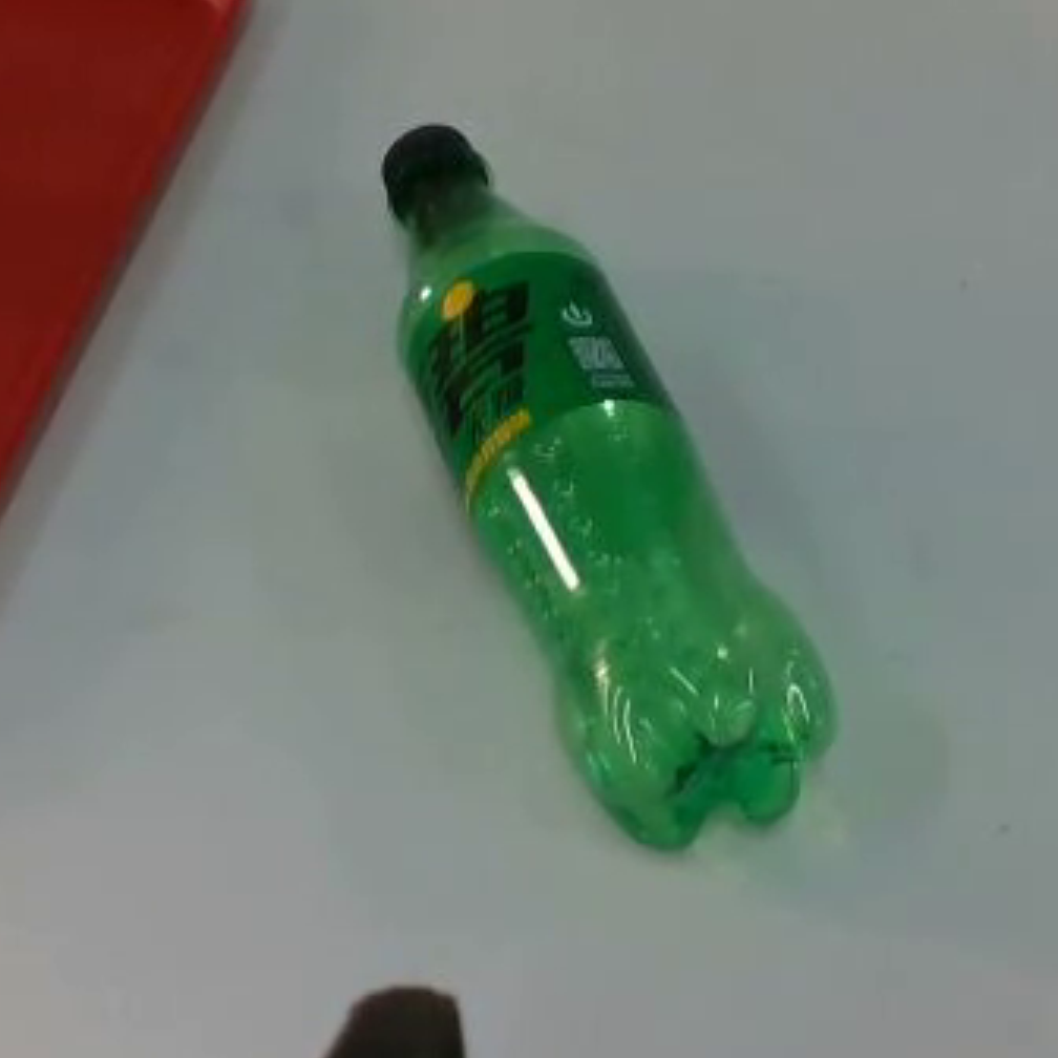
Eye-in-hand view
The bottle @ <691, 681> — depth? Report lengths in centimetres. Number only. 43.8
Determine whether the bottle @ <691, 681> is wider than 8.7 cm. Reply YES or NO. NO.
